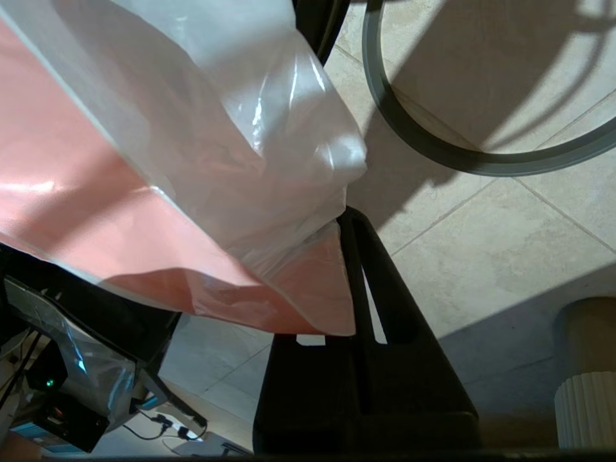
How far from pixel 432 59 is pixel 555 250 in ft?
0.88

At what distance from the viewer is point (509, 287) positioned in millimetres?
544

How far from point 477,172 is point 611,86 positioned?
128mm

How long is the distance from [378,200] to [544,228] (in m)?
0.19

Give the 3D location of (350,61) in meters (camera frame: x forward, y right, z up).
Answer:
(0.411, 0.042, 0.167)

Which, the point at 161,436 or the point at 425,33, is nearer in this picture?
the point at 425,33

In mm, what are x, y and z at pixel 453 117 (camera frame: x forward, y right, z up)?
(415, 145, 113)

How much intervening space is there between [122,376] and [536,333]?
0.56 meters

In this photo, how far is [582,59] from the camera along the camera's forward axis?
34.2cm

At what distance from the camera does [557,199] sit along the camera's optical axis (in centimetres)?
43.7

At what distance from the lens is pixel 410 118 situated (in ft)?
1.41

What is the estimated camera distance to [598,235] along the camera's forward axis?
44.8cm

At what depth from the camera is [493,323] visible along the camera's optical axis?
600 mm

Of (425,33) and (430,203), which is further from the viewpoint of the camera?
(430,203)

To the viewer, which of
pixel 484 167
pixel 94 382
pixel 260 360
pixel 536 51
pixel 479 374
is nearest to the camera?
pixel 536 51

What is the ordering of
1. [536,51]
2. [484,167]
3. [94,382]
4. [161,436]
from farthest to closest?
[161,436]
[94,382]
[484,167]
[536,51]

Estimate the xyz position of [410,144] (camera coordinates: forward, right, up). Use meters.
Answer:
(0.433, 0.107, 0.090)

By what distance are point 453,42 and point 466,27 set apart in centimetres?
1.5

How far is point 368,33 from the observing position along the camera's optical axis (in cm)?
38.4

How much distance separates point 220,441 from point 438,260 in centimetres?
123.8

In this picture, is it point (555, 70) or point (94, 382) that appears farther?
point (94, 382)

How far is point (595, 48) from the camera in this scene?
0.33 m

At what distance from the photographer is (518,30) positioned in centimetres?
34.5
